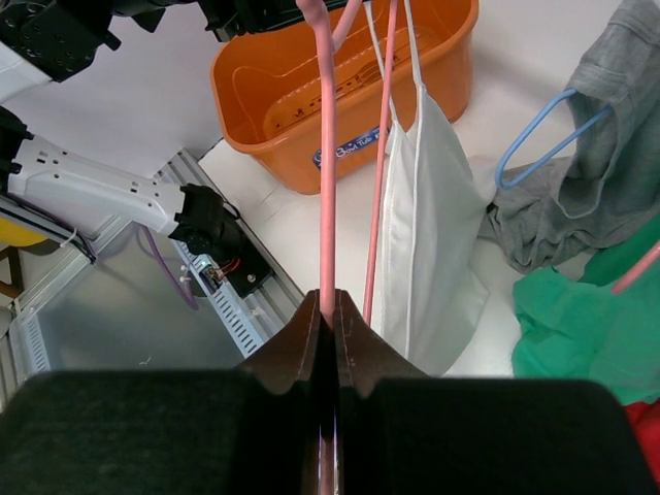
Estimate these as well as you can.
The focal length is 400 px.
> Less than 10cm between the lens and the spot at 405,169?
no
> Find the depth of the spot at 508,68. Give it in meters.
I'd estimate 0.642m.
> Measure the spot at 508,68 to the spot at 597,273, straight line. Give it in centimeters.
Roughly 37.8cm.
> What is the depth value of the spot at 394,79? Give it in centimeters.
Approximately 50.4cm.
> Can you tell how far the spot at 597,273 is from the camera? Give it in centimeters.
About 44.0cm.
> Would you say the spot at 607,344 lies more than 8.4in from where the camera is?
yes
